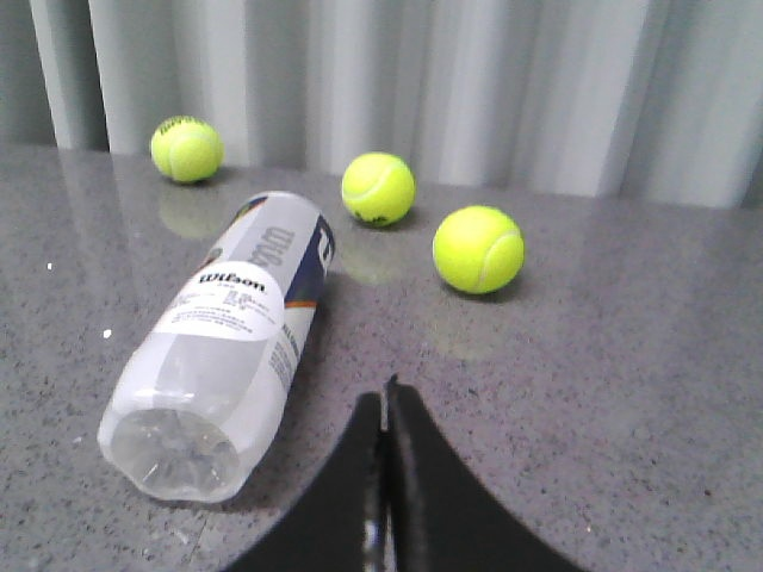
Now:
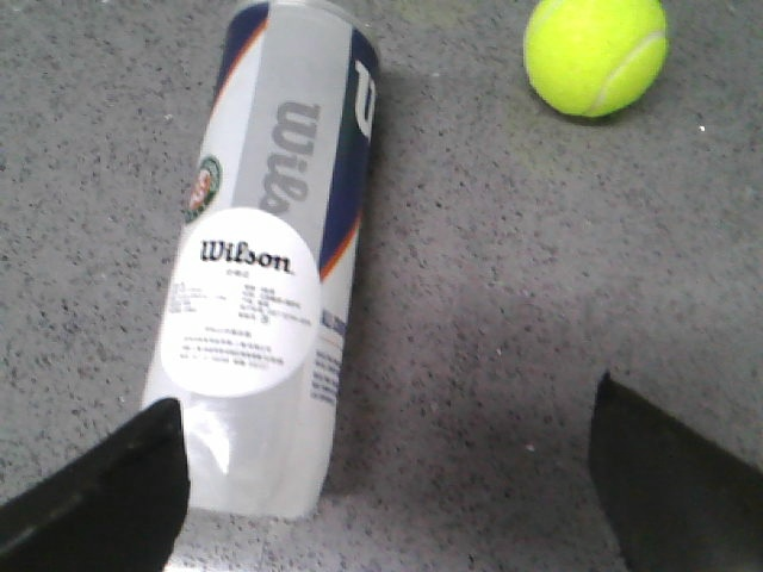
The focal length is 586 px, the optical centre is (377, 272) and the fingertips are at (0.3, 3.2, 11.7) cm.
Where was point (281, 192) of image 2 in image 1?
[264, 258]
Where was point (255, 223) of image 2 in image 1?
[243, 267]
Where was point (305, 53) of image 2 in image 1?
[288, 213]
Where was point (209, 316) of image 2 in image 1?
[199, 302]
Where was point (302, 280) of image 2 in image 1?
[272, 299]
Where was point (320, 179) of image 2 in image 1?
[291, 261]
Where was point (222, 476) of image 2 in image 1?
[192, 381]
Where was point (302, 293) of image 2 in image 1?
[271, 305]
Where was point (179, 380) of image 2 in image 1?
[170, 330]
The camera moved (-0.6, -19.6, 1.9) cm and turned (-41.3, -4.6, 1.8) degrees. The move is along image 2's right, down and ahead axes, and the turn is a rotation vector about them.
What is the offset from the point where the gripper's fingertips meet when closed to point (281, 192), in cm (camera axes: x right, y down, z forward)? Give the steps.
Match in image 1: (264, 258)
Lens distortion: small
With the camera's turn undone = (264, 258) rotated by (41.3, 4.6, -1.8) degrees = (275, -259)
Parallax in y = -259 - 192 = -451 px
Pixels from centre = -259 - 272 = -531 px
Depth = (focal length * move down - pixels from centre * move ahead) / parallax = (586 * (-19.6) - (-531) * 1.9) / (-451) = (-11485.6 - (-1008.9)) / (-451) = -10476.7 / (-451) = 23.2 cm
Right of the camera = (x - centre x) * depth / focal length = (281 - 377) * 23.2 / 586 = -3.8 cm
Down from the camera = (y - centre y) * depth / focal length = (192 - 272) * 23.2 / 586 = -3.2 cm
From the fingertips = (right, down, depth) - fingertips = (-3.8, -3.2, 23.2) - (0.3, 3.2, 11.7) = (-4.1, -6.4, 11.5) cm
Between the fingers? no
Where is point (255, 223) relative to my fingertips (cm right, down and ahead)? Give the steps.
Match in image 1: (243, 267)
Lens distortion: small
With the camera's turn undone = (243, 267) rotated by (41.3, 4.6, -1.8) degrees = (250, -241)
Parallax in y = -241 - 223 = -464 px
Pixels from centre = -241 - 272 = -513 px
Depth = (focal length * move down - pixels from centre * move ahead) / parallax = (586 * (-19.6) - (-513) * 1.9) / (-464) = (-11485.6 - (-974.7)) / (-464) = -10510.9 / (-464) = 22.7 cm
Right of the camera = (x - centre x) * depth / focal length = (255 - 377) * 22.7 / 586 = -4.7 cm
Down from the camera = (y - centre y) * depth / focal length = (223 - 272) * 22.7 / 586 = -1.9 cm
From the fingertips = (right, down, depth) - fingertips = (-4.7, -1.9, 22.7) - (0.3, 3.2, 11.7) = (-5.0, -5.1, 11.0) cm
Between the fingers? no
